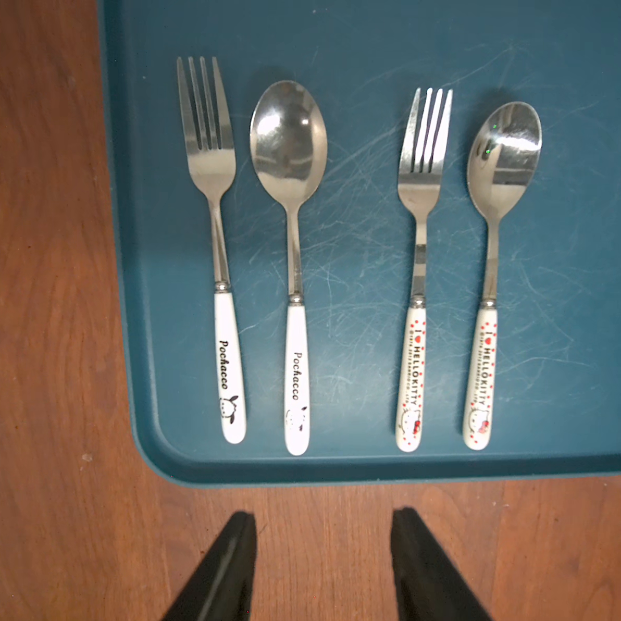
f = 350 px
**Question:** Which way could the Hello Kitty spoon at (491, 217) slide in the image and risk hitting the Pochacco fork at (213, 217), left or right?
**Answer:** left

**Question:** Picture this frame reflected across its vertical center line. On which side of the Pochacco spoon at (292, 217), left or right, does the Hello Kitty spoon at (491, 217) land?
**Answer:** left

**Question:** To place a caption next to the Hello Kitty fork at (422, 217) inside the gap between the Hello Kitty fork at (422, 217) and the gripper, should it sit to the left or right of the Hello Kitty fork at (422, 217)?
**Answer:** left

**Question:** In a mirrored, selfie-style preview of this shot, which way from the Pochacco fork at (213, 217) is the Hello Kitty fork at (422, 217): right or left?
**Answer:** left

